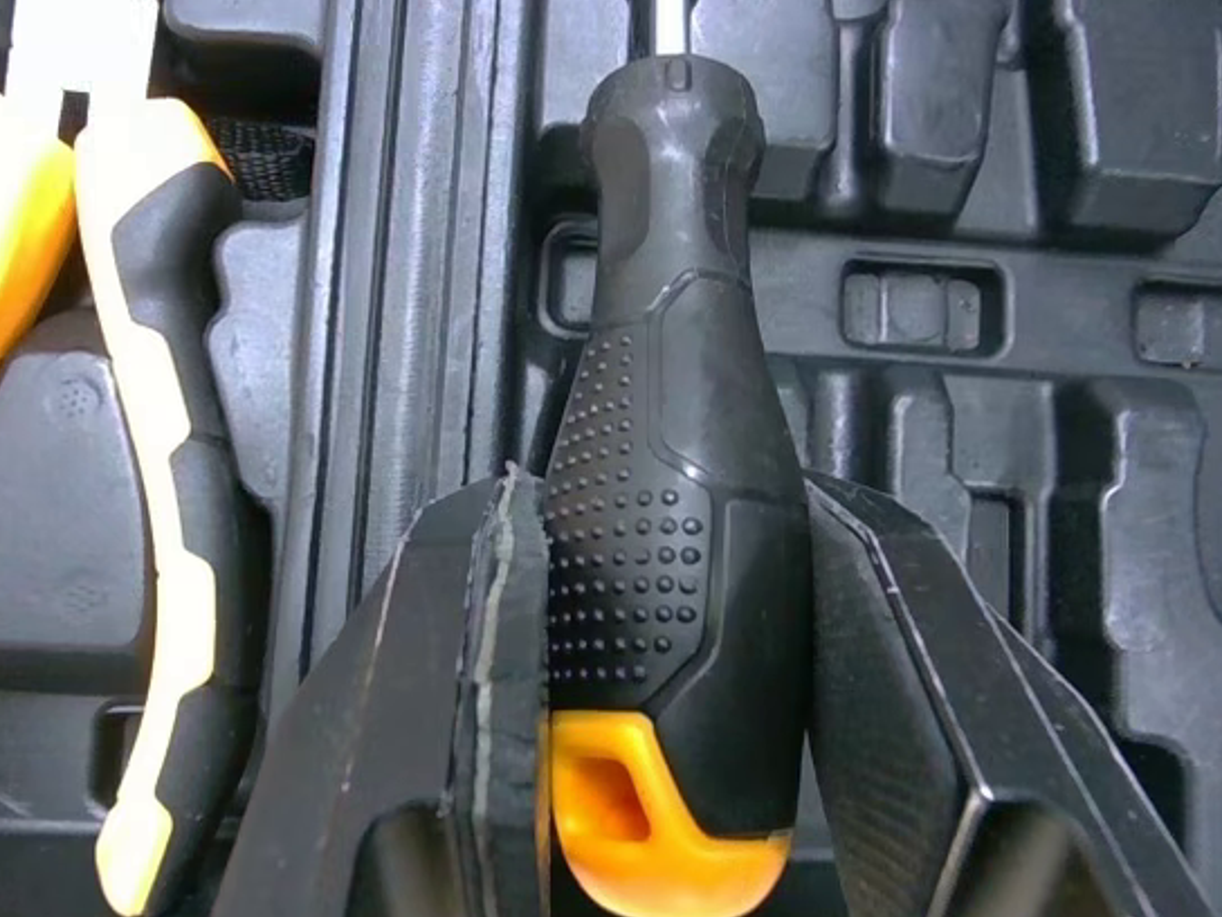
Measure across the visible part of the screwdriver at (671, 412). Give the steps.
True span ≈ 2.1 cm
Opposite edges: (562, 416), (780, 410)
Span in pixels = sqrt((780 - 562)^2 + (416 - 410)^2) = 218 px
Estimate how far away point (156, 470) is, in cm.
10.5
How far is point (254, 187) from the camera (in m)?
0.123
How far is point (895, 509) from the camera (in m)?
0.078
